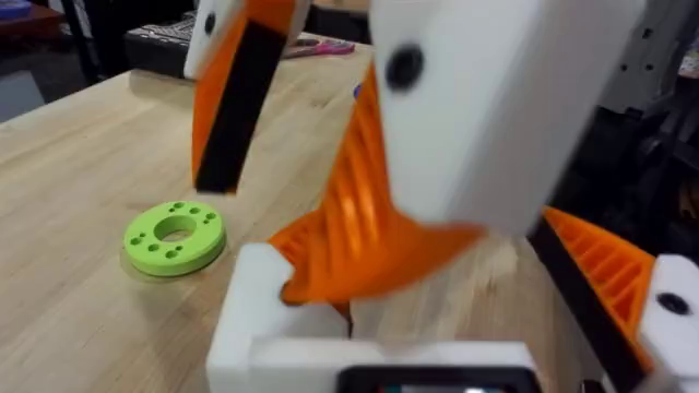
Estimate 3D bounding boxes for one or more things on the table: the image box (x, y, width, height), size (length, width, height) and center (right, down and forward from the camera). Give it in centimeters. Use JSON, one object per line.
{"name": "green plastic ring", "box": [123, 201, 103, 75], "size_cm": [8.6, 8.1, 2.2], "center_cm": [-16.2, 4.2, 37.4]}

